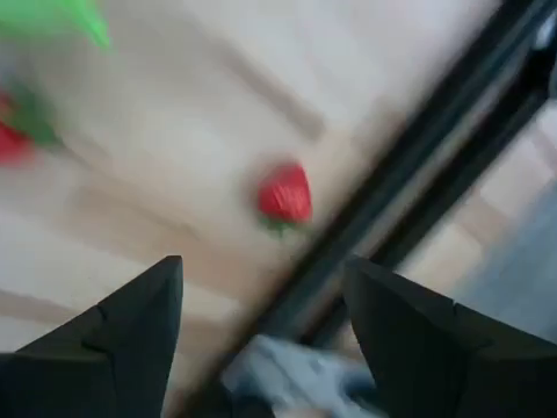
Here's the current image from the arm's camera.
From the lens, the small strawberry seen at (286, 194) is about 8.3 inches away.
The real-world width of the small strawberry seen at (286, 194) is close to 1.3 inches.
